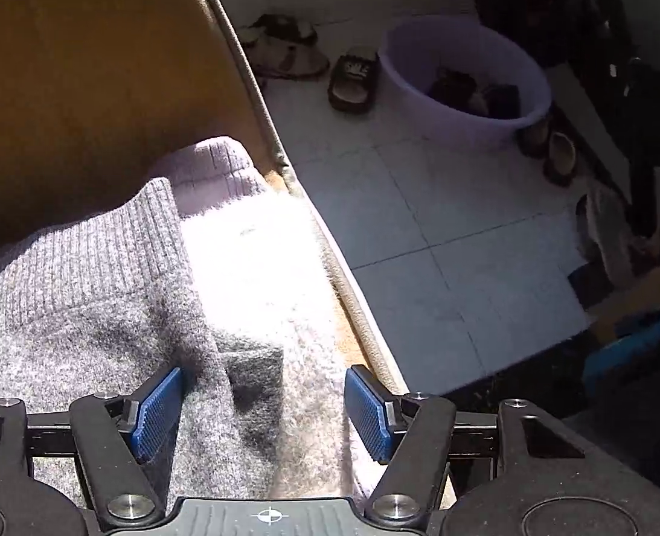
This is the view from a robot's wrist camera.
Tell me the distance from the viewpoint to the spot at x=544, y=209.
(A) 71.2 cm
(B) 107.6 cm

B

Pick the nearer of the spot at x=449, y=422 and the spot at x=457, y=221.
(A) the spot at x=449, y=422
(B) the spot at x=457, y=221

A

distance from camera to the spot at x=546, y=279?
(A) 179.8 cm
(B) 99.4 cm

B

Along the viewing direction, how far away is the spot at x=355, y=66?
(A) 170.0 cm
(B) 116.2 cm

B

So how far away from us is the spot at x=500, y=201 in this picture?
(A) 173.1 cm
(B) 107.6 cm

B

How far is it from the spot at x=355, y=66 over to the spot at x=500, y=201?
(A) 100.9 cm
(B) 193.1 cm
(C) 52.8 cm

C

